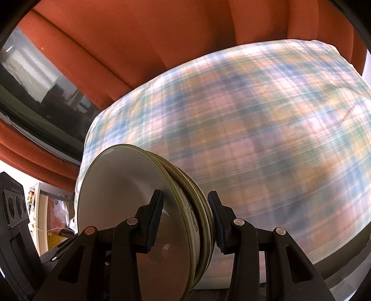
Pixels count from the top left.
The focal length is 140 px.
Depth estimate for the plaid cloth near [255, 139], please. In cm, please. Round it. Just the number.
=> 23
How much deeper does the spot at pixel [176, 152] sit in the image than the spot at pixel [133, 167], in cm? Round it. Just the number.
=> 16
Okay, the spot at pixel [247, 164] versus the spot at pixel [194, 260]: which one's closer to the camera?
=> spot at pixel [194, 260]
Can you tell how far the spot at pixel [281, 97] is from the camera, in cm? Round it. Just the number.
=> 24
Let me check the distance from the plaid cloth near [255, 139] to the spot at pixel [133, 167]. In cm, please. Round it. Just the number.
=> 21
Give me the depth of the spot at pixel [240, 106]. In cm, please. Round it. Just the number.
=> 27
